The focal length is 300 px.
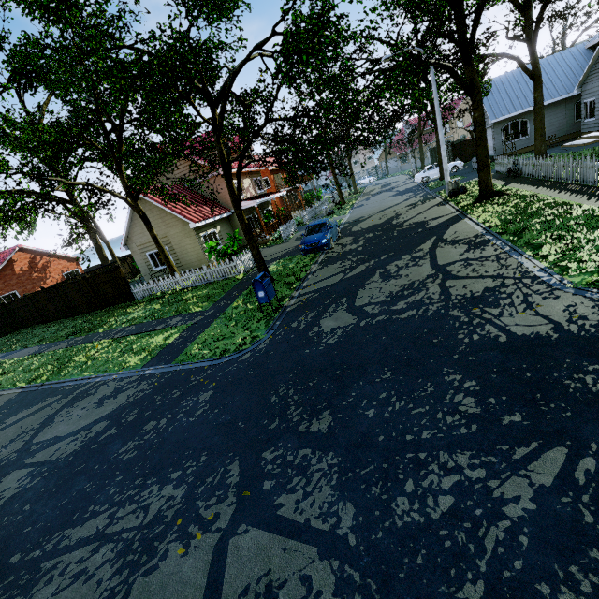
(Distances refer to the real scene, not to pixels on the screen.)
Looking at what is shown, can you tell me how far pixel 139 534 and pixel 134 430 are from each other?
267cm

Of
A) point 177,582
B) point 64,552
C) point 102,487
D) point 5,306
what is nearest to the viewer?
point 177,582

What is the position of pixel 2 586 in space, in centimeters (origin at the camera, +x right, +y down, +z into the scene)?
(-392, 378, 395)

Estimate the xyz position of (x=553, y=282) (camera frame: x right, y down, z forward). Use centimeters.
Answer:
(545, -37, 642)

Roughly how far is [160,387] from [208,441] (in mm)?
3134

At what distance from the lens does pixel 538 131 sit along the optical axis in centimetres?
1869

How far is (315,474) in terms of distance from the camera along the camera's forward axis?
399cm

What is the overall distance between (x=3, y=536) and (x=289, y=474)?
478 centimetres

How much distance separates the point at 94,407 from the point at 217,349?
3398 millimetres

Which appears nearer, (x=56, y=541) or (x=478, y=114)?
(x=56, y=541)

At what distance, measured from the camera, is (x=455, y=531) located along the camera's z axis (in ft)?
9.64

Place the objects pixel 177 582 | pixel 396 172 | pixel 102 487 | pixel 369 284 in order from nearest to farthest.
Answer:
1. pixel 177 582
2. pixel 102 487
3. pixel 369 284
4. pixel 396 172

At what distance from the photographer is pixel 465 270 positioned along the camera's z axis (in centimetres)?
840

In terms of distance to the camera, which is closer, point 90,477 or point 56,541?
point 56,541

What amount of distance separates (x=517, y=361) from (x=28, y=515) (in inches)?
329

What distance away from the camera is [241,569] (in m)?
3.23

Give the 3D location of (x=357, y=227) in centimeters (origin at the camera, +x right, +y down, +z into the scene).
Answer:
(379, -471, 1970)

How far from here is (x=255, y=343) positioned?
832 centimetres

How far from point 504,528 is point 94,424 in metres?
7.99

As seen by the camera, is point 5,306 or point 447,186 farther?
point 5,306

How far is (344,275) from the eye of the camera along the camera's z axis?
11.4 meters

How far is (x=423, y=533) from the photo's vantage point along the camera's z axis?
3.01m

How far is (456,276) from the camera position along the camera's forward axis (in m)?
8.20
